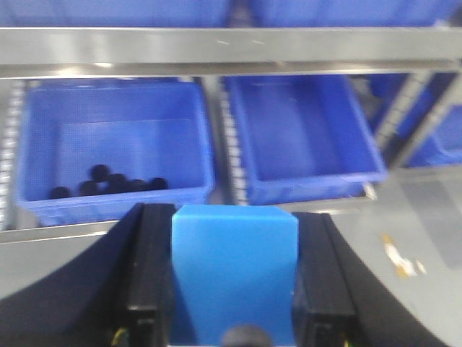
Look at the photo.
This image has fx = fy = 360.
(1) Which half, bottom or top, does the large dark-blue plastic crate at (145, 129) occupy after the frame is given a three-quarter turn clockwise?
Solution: Bottom.
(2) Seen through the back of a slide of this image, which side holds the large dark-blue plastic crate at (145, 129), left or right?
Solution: Right.
